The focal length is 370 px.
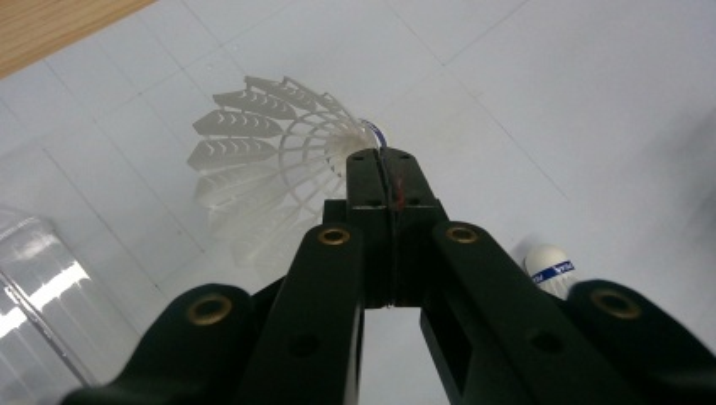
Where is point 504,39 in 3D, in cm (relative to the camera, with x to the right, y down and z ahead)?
(11.5, -13.0, 28.9)

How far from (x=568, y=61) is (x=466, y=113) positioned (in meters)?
0.110

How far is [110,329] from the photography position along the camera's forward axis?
7.53 inches

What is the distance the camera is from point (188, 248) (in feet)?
0.682

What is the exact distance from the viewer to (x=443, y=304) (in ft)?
0.252

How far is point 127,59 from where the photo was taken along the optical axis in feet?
0.745

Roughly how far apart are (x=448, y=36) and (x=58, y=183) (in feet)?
0.901

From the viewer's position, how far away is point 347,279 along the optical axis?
0.067 meters

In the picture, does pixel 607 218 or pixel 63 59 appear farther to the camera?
pixel 607 218

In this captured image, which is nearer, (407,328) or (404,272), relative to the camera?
(404,272)

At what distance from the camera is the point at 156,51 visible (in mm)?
232

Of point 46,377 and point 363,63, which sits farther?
point 363,63

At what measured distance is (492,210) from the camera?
251mm

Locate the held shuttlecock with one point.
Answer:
(271, 159)

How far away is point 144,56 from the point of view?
23.0 centimetres

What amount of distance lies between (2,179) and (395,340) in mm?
236

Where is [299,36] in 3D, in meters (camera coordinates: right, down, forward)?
(-0.041, -0.116, 0.255)

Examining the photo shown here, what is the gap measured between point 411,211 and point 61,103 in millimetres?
232
